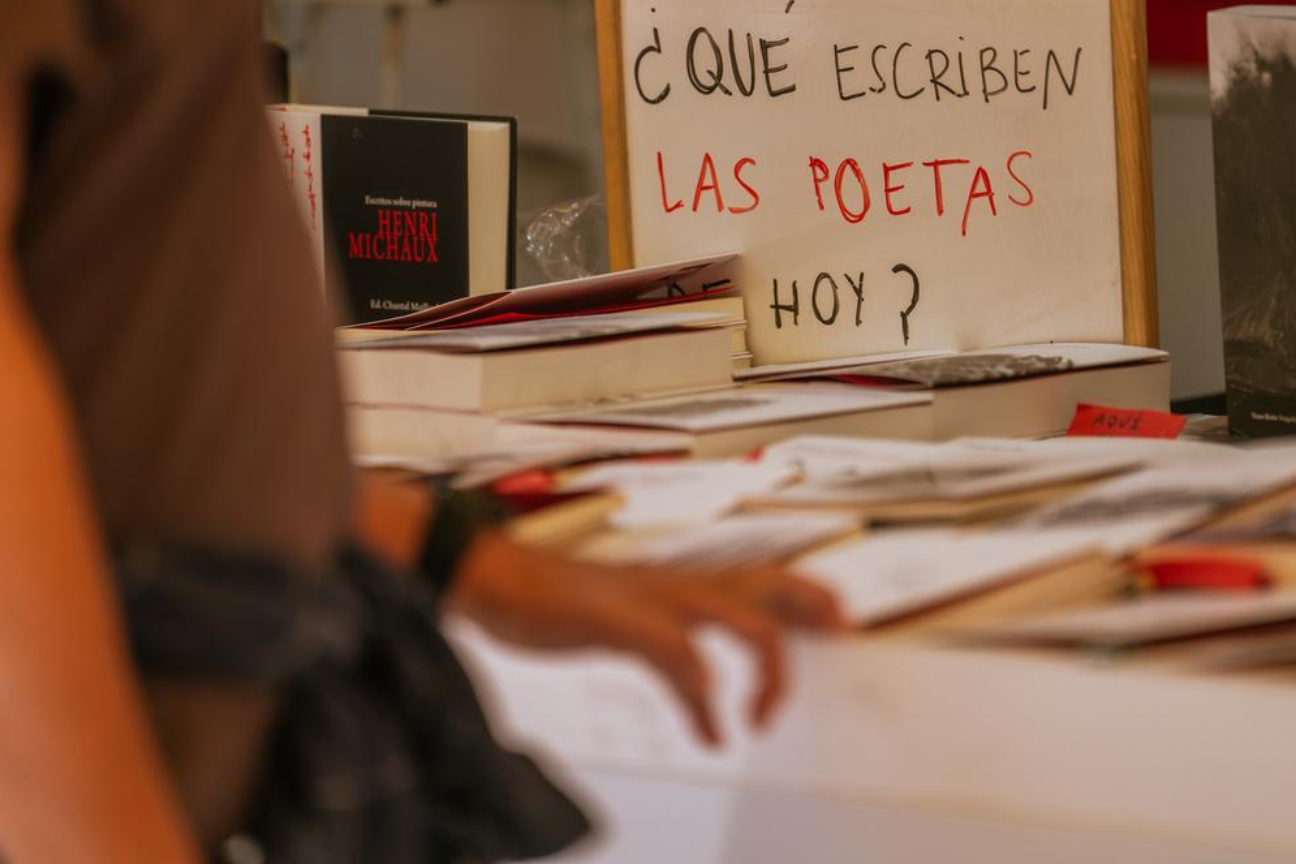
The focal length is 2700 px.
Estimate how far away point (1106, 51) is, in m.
1.679
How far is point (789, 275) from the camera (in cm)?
162.2
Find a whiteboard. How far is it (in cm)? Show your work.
Position in the image: (873, 151)
Edges: (606, 67), (1122, 218)
Span in the image = √((1122 − 606)² + (218 − 67)²) = 538 px
True span ≈ 32.7 cm
Depth = focal length × true span / span in the image = 2700 × 32.7 / 538 = 164.1 cm
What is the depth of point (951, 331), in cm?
165.5
